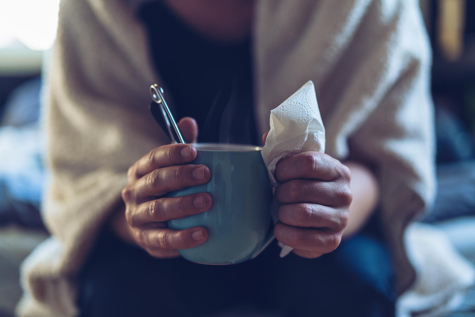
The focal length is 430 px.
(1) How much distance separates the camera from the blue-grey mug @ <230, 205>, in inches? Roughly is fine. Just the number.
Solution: 14
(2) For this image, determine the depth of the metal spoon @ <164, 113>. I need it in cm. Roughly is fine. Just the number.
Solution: 36
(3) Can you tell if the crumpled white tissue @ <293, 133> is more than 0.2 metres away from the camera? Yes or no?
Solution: Yes.
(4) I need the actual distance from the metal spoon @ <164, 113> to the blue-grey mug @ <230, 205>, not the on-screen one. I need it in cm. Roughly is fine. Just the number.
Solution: 10
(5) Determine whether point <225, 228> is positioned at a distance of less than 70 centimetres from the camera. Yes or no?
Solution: Yes.
